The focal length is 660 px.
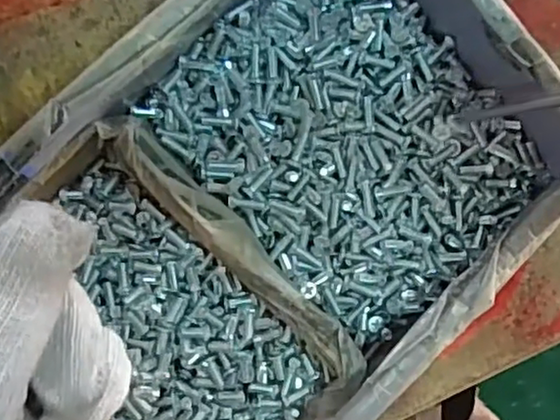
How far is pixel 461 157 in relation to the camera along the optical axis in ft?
0.984

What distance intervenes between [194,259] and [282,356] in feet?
0.188

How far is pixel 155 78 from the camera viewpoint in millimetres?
287

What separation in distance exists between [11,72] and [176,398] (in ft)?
0.534

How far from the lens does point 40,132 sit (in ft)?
0.800

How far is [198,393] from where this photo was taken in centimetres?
28.4

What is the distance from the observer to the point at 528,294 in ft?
1.116

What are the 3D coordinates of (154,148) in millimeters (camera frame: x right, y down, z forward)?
(-52, -26, 278)

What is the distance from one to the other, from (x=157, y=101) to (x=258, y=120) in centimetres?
4.5

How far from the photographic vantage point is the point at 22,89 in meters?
0.302

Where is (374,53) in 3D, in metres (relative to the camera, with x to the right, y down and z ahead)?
(0.043, -0.072, 0.304)

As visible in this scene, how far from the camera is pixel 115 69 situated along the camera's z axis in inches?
9.79

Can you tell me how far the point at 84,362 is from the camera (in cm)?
20.5

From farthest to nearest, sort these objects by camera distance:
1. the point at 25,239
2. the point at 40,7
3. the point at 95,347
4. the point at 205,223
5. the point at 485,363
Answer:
1. the point at 485,363
2. the point at 40,7
3. the point at 205,223
4. the point at 95,347
5. the point at 25,239

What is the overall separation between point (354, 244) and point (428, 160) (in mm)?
51

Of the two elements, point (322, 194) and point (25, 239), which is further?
point (322, 194)

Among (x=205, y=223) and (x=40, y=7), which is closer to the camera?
(x=205, y=223)

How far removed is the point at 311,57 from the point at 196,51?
51mm

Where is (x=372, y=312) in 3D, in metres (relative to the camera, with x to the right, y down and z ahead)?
(0.043, 0.048, 0.306)

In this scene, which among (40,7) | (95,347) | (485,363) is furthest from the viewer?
(485,363)

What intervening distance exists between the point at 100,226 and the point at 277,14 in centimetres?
12.0

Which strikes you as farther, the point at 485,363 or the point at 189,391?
the point at 485,363

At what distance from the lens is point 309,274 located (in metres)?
0.297
